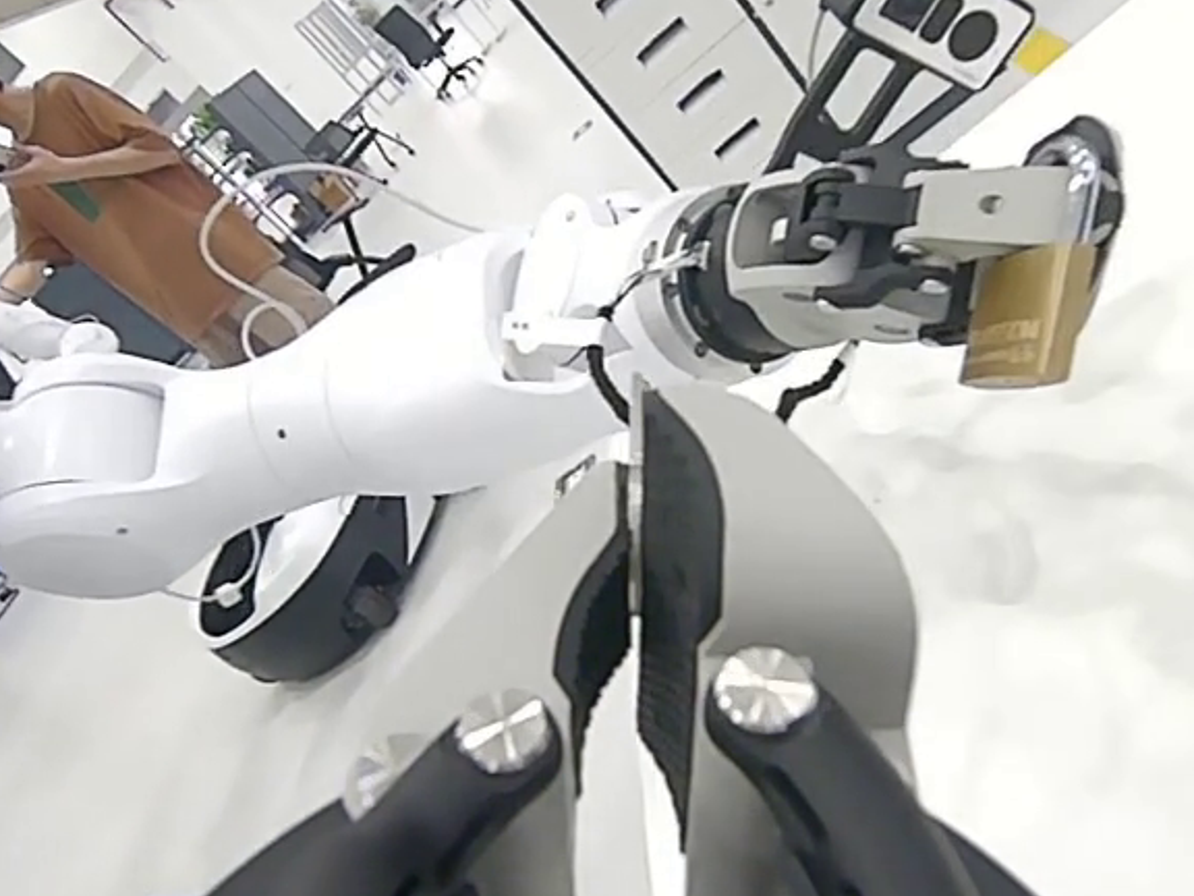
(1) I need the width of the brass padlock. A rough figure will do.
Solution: 1in
